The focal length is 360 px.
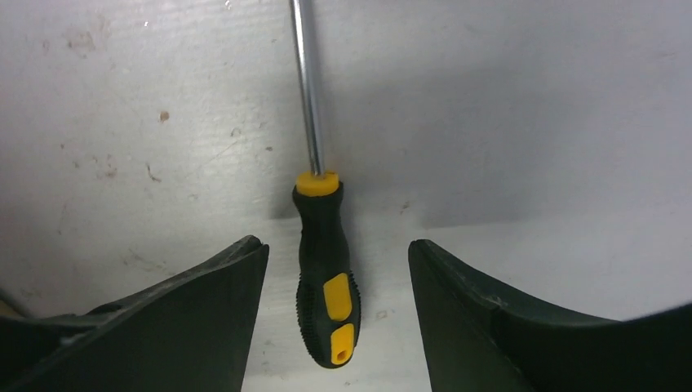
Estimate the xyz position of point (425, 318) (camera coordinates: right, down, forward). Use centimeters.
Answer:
(2.8, 4.2, 12.0)

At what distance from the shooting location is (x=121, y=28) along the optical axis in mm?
117

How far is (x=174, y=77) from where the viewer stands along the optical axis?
12.5cm

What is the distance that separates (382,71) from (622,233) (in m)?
0.130

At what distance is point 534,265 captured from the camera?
0.167 m

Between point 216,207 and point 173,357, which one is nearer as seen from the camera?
point 173,357

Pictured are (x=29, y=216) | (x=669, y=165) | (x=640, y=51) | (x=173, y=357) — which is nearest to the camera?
(x=173, y=357)

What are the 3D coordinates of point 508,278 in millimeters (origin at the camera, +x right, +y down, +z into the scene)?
(80, 40, 171)

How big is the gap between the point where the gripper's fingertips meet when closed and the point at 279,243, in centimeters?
3.1

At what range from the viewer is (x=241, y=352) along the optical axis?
11.4cm

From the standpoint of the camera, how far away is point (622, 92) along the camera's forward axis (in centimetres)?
12.3

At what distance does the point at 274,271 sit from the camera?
0.571ft

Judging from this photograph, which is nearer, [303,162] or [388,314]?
[303,162]

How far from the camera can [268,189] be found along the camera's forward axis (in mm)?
149

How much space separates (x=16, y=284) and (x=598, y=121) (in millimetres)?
282

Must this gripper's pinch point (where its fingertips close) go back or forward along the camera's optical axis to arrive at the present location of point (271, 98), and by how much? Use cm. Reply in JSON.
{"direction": "back", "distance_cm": 2.1}

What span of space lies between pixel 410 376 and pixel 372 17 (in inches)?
7.91

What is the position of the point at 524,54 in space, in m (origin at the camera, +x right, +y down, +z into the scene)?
(0.061, -0.047, 0.117)

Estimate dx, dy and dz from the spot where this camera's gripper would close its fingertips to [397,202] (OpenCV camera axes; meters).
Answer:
(0.026, -0.015, 0.001)

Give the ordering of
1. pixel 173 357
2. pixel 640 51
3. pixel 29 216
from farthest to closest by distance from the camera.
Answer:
pixel 29 216 → pixel 640 51 → pixel 173 357

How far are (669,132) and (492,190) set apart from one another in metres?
0.066

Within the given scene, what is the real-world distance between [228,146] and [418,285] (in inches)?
3.55

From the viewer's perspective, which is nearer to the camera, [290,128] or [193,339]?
[193,339]

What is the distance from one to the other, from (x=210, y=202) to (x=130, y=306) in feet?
0.280

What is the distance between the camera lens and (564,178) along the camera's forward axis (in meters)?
0.142

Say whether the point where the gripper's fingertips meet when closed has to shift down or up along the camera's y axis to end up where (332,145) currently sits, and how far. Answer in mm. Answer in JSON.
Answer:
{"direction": "up", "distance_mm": 37}

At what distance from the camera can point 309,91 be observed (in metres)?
0.124
